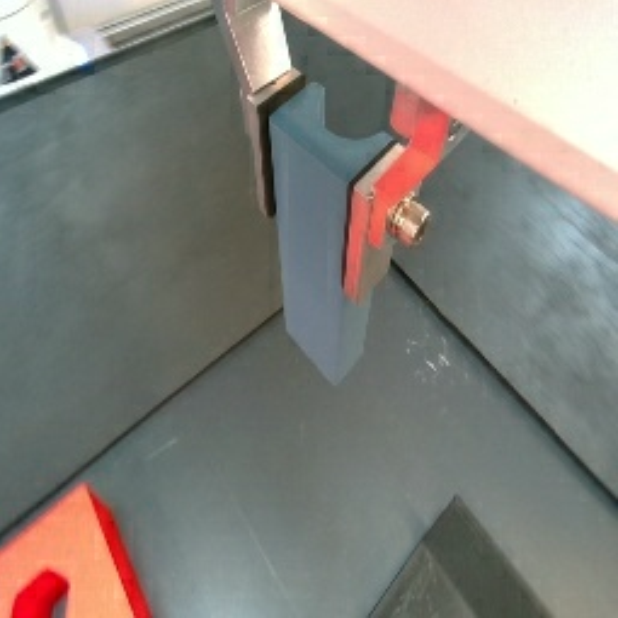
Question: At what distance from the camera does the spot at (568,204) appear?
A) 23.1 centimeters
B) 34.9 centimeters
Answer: B

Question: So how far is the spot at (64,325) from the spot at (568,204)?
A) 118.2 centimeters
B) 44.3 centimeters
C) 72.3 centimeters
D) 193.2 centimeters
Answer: B

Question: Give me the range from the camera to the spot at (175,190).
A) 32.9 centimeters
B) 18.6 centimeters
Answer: A

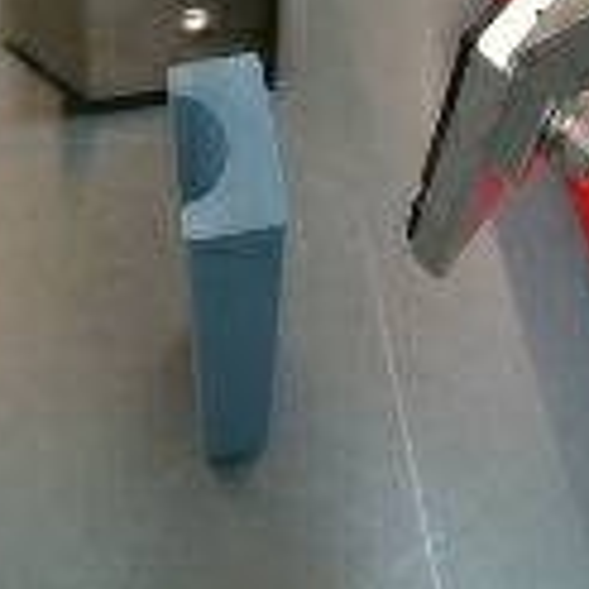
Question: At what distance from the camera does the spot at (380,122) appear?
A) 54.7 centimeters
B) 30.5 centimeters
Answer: B

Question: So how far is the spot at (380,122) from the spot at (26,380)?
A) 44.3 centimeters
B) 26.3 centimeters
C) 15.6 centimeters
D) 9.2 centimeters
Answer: C

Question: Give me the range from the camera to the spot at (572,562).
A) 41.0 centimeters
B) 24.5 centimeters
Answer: B

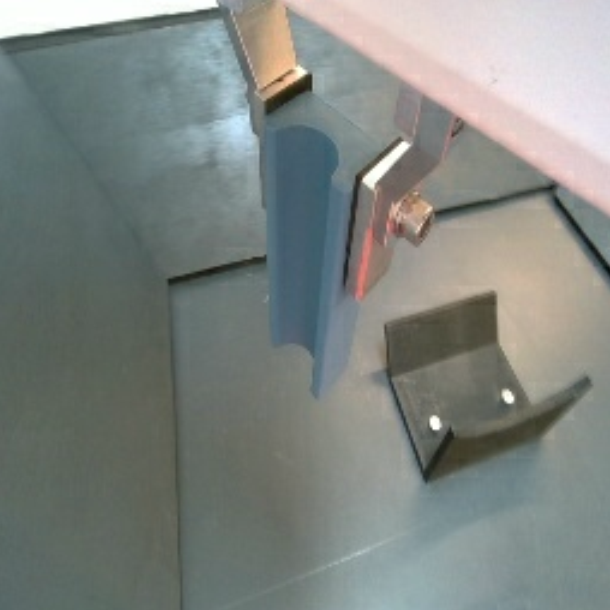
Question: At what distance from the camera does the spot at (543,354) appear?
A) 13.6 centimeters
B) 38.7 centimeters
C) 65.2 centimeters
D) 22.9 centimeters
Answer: B

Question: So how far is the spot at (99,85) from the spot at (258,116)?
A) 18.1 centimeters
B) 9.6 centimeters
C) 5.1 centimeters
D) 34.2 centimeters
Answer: D

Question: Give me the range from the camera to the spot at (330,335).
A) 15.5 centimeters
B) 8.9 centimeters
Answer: A

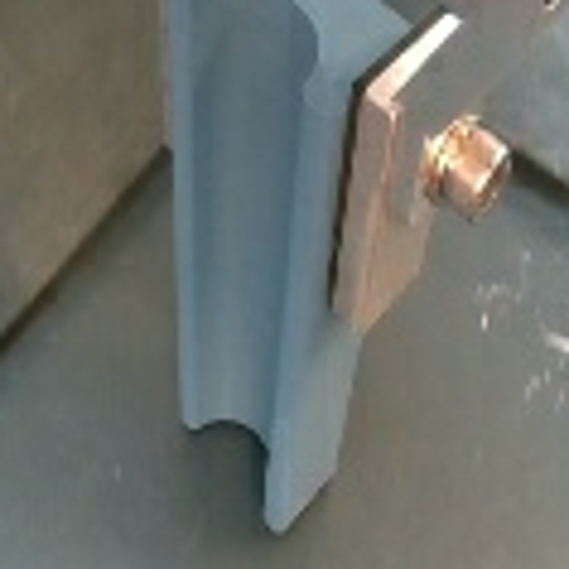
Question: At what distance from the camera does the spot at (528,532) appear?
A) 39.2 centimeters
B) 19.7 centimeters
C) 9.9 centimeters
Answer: B

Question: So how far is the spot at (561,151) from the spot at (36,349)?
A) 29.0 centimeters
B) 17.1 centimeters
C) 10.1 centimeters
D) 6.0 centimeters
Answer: B

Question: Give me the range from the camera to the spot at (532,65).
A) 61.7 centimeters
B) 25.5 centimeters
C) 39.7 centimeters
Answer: B

